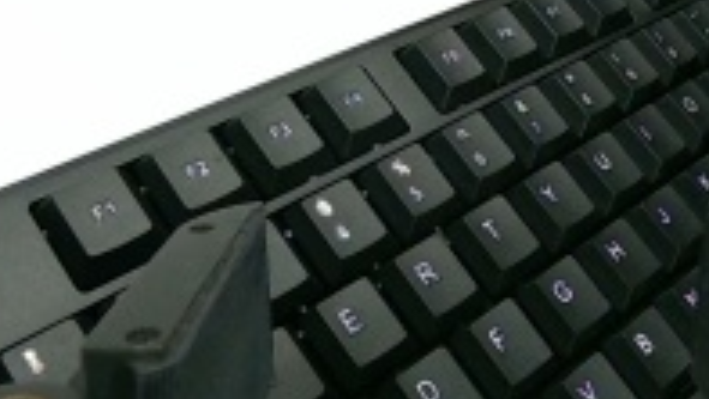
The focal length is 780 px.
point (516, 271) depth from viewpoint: 158 mm
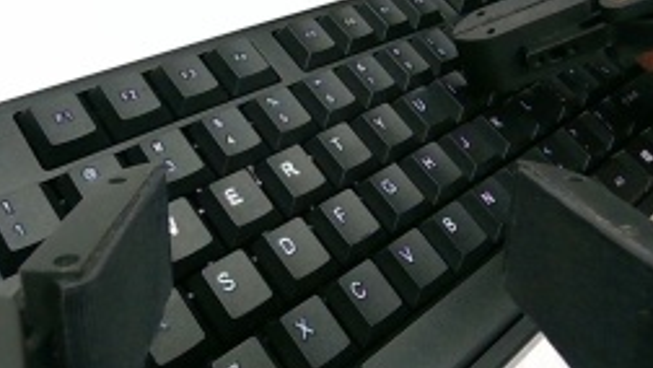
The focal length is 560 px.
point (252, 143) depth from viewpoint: 153 mm
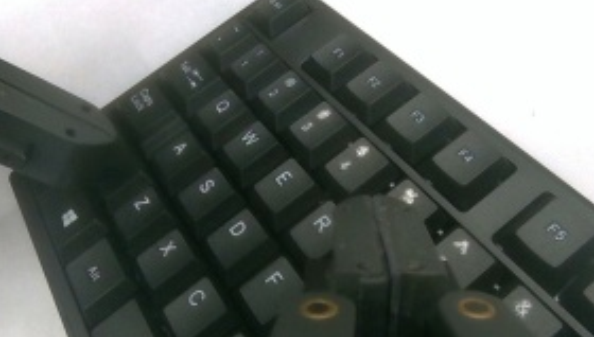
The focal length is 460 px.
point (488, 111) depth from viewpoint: 150 mm
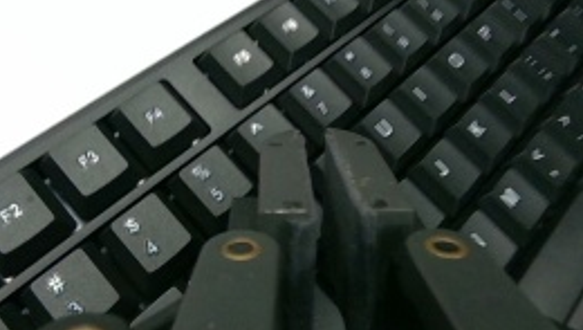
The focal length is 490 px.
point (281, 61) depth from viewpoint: 134 mm
